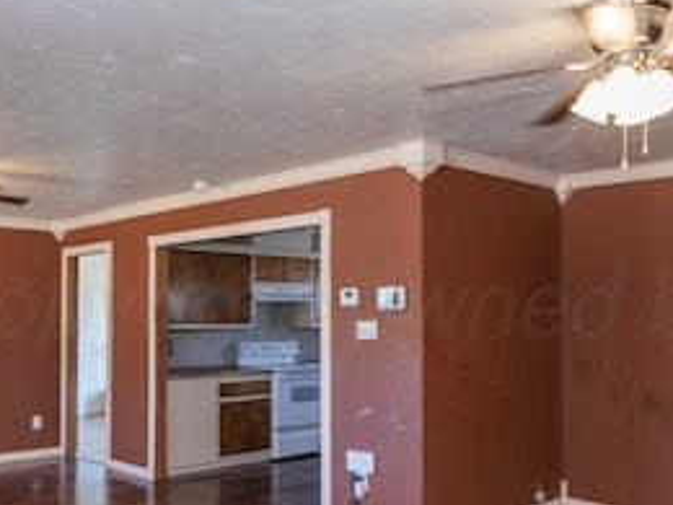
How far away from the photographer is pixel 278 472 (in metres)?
6.80

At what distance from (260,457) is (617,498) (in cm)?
322

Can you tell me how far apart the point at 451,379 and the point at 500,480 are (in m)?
0.82

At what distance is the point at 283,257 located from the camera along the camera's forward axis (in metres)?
8.13

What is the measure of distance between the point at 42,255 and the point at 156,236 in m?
1.61

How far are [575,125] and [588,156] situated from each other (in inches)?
34.7

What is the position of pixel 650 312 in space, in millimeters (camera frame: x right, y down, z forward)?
(1982, 390, 5231)

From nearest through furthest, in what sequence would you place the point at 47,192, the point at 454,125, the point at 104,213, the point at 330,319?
1. the point at 454,125
2. the point at 330,319
3. the point at 47,192
4. the point at 104,213

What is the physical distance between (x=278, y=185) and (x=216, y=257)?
2207 millimetres

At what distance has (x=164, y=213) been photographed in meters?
6.49

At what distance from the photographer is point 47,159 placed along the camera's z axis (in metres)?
4.81

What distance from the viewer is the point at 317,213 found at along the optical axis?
205 inches

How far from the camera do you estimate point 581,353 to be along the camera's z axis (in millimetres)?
5539

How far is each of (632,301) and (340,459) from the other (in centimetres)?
214

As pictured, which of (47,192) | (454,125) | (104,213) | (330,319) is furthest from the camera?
(104,213)

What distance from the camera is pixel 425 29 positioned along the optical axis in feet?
9.13

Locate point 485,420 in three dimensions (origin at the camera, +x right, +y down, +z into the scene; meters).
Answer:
(0.90, 1.04, 4.96)

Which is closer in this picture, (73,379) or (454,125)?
(454,125)

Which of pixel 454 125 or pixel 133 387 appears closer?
pixel 454 125

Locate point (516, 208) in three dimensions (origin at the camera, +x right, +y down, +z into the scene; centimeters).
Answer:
(115, -27, 532)

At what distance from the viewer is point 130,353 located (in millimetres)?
6753

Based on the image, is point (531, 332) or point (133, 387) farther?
point (133, 387)

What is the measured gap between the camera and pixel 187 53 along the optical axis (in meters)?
2.98
